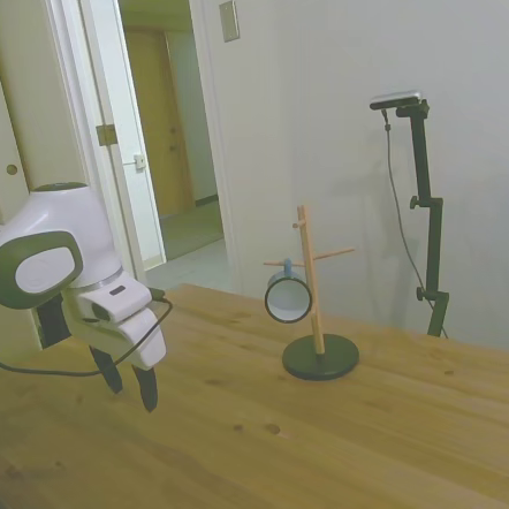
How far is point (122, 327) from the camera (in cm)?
58.4
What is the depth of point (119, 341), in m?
0.62
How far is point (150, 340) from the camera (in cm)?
60.0
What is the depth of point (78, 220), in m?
0.57
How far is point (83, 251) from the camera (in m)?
0.57
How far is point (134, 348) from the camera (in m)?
0.60
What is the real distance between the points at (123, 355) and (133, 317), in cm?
7.1
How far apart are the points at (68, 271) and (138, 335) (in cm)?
12.2
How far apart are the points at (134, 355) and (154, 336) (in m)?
0.04
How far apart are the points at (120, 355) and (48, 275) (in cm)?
17.0
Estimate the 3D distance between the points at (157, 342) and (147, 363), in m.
0.03
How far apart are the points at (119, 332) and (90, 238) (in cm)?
13.5
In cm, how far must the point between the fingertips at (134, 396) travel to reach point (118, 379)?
4.4
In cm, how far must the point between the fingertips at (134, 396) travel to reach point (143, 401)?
5.1
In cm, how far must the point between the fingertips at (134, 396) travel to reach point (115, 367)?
5.5
